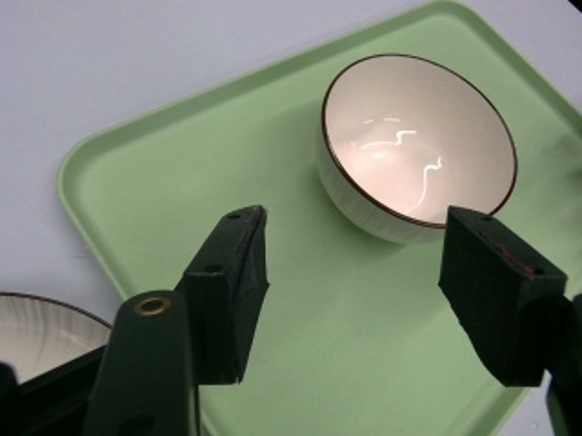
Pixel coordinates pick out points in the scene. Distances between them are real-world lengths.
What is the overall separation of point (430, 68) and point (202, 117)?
149 millimetres

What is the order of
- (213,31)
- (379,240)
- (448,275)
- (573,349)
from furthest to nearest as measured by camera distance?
(213,31)
(379,240)
(448,275)
(573,349)

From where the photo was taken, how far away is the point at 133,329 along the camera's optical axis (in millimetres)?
65

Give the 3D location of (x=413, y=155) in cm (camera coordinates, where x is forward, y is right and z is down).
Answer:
(26.3, 8.4, -4.3)

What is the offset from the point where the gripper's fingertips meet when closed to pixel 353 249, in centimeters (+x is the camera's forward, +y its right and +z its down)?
(13.4, 2.3, 1.2)

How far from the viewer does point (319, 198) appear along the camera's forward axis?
25.7 centimetres

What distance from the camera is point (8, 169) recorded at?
0.746 ft

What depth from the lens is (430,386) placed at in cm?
22.0

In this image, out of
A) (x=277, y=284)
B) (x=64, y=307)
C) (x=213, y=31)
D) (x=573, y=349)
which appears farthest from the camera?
(x=213, y=31)

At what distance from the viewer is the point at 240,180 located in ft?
0.825

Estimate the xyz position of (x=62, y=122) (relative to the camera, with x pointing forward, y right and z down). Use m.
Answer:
(0.246, -0.137, -0.057)

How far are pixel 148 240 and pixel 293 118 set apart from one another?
0.421 ft

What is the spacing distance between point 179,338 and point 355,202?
145 mm

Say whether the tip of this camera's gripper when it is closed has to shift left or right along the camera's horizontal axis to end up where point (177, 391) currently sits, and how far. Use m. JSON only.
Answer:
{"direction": "left", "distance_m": 0.032}

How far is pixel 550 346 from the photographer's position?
7.0cm

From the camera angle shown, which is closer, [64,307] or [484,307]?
[484,307]

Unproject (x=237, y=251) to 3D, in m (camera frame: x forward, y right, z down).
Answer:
(0.082, -0.011, 0.007)

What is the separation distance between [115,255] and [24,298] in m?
0.049

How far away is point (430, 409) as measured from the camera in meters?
0.215

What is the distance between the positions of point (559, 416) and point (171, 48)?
11.86 inches

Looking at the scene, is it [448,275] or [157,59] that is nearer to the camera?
[448,275]

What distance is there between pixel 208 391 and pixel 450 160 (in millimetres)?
198

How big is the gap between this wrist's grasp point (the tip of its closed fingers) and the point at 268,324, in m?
0.121

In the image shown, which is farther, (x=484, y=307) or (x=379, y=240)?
(x=379, y=240)

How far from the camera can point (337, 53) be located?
31.2cm

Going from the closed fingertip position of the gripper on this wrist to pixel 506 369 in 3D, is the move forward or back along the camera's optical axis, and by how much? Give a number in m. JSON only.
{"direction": "back", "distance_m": 0.038}

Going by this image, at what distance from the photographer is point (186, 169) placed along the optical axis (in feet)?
0.811
